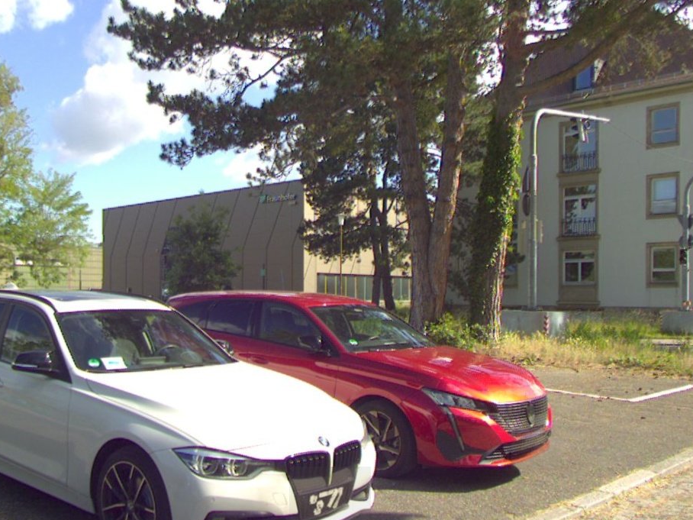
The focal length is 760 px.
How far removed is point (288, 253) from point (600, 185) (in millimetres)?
22925

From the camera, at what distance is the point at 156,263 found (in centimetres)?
6876

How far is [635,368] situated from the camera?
15407 mm

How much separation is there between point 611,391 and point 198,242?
35.8 metres

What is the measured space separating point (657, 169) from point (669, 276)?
605 cm

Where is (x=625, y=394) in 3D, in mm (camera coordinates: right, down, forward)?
(4018, 1937, 12253)

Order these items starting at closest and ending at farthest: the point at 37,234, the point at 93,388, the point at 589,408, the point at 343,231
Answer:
the point at 93,388
the point at 589,408
the point at 37,234
the point at 343,231

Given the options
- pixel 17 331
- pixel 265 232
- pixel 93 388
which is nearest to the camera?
pixel 93 388

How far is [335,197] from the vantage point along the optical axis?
43.5m

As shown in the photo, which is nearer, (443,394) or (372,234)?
(443,394)

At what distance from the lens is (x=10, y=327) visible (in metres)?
5.28

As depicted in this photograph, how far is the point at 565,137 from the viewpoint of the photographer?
152 ft

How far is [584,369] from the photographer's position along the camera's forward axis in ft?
49.9

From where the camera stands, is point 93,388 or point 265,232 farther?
point 265,232

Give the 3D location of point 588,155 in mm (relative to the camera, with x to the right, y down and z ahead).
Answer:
(13969, -5970, 49535)

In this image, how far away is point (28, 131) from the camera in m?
39.8

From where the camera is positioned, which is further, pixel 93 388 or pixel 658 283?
pixel 658 283

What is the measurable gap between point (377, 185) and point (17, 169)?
2064cm

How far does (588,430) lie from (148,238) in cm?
6440

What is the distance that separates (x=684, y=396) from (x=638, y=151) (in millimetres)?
33899

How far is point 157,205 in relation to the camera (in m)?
69.0

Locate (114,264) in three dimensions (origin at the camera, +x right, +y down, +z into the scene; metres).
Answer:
(-23.13, 0.37, 73.07)

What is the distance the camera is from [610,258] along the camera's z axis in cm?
4456
